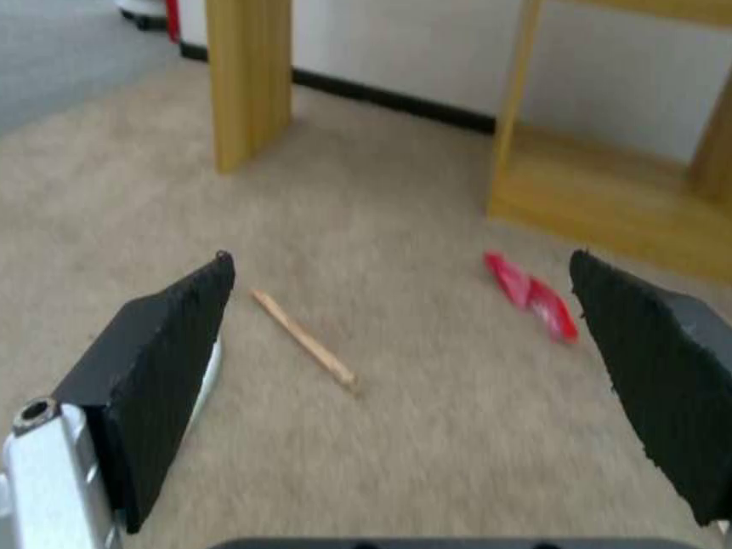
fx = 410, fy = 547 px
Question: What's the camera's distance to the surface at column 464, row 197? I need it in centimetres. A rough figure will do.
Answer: Approximately 108 cm

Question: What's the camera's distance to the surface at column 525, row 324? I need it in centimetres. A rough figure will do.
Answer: Approximately 77 cm

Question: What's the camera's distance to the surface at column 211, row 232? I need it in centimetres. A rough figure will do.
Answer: Approximately 87 cm

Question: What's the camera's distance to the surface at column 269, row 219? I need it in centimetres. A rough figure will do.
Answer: Approximately 92 cm

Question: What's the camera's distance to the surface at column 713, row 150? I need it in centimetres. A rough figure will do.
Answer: Approximately 106 cm

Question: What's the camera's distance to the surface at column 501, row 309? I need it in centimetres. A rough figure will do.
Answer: Approximately 79 cm

